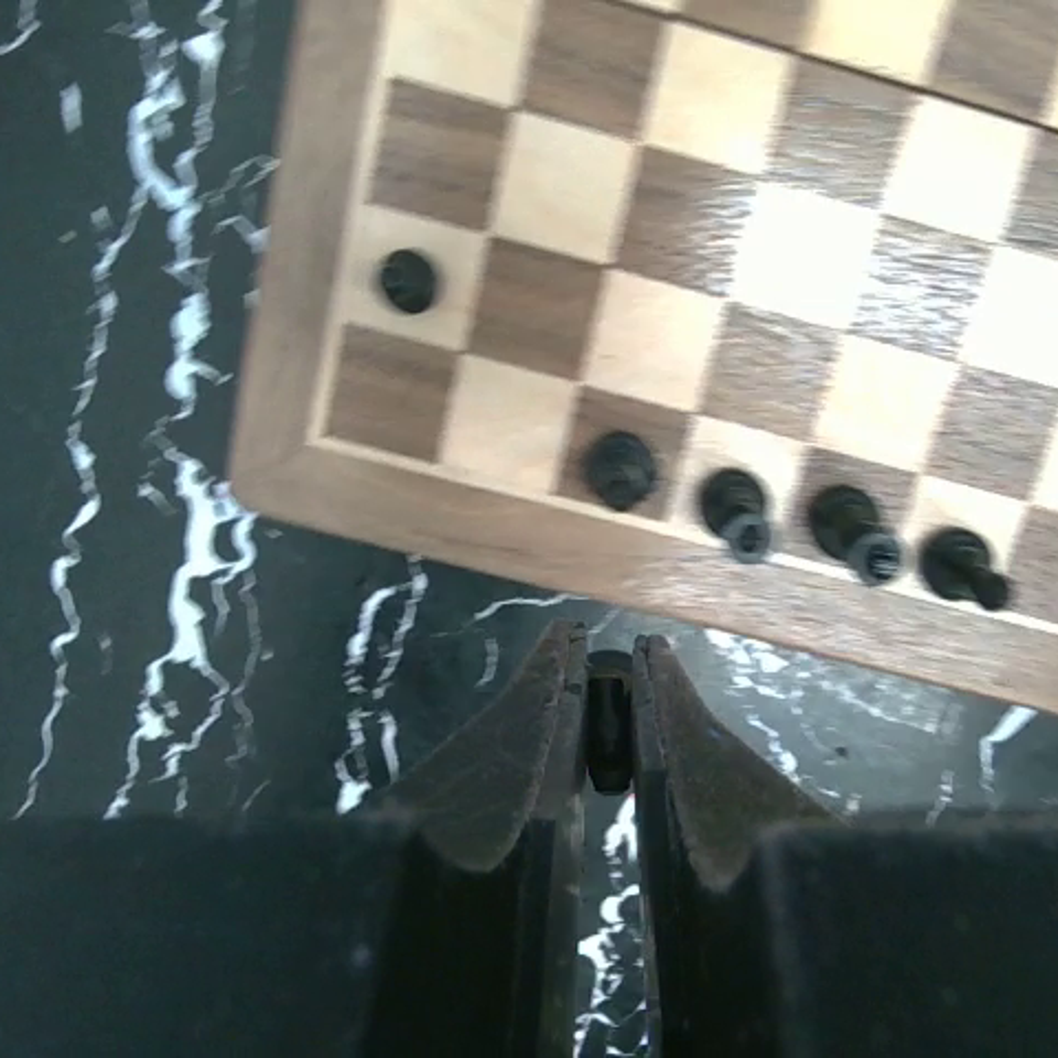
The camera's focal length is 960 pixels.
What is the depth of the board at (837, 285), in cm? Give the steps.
Real span ≈ 14.3 cm
Edges: (751, 633), (890, 77)
Span in pixels = √((890 - 751)² + (633 - 77)²) = 573 px
Depth = focal length × real span / span in pixels = 960 × 14.3 / 573 = 24.0 cm
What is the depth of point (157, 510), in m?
0.276
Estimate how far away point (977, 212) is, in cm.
23.2
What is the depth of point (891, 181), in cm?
23.0
